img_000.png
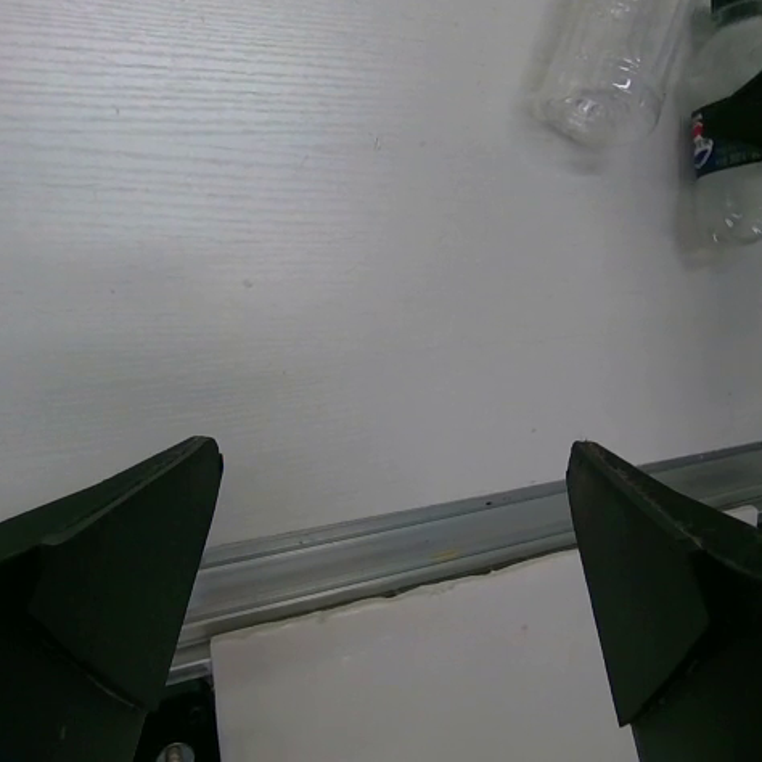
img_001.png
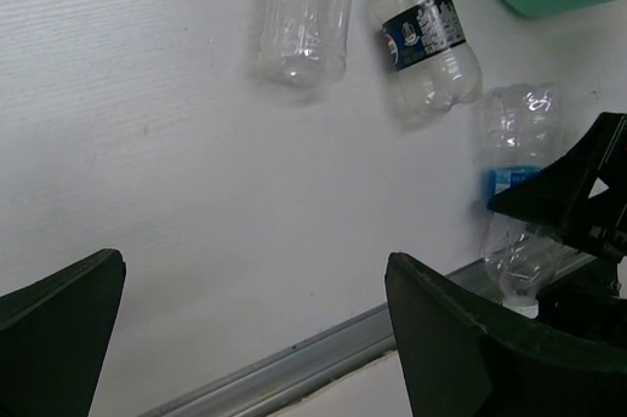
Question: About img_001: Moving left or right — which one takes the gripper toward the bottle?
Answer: Right.

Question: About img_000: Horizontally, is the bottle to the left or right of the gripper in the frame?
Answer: Right.

